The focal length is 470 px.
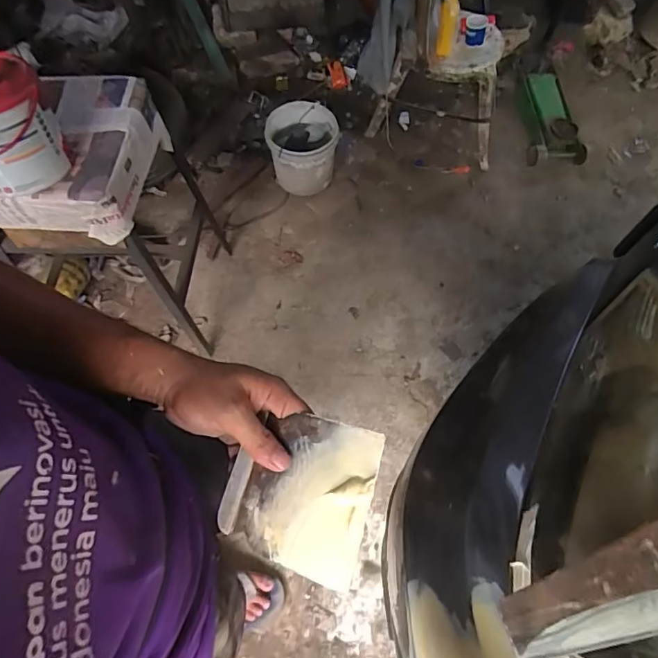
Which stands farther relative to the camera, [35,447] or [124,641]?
[124,641]

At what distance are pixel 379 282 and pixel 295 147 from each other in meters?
0.576

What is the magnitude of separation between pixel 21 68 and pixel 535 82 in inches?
74.38

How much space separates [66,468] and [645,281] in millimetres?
627

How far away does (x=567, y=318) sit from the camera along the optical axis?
2.158 feet

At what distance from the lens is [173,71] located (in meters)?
2.138

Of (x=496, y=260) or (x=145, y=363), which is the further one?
(x=496, y=260)

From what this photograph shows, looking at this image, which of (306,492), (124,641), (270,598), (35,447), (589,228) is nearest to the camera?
(35,447)

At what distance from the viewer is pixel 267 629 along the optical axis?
127.0 cm

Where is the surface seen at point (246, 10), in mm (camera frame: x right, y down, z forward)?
(-385, -1503, 2101)

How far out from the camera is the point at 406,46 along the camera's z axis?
5.199ft

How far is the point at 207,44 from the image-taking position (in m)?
2.130

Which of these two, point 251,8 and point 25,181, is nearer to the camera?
point 25,181

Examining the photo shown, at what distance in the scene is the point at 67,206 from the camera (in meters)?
0.935

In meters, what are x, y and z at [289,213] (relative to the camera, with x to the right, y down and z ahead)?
(-0.152, -0.465, 1.849)

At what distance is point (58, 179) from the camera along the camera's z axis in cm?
92.0

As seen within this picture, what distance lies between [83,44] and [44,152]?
1.809m

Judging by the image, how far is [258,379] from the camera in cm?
41.9

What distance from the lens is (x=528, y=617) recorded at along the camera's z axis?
345mm

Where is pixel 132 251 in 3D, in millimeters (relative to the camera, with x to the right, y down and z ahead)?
(-458, -186, 1115)

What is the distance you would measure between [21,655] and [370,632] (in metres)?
1.182

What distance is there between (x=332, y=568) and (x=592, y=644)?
0.182 m

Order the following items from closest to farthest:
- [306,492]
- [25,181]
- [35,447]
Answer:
[35,447] < [306,492] < [25,181]
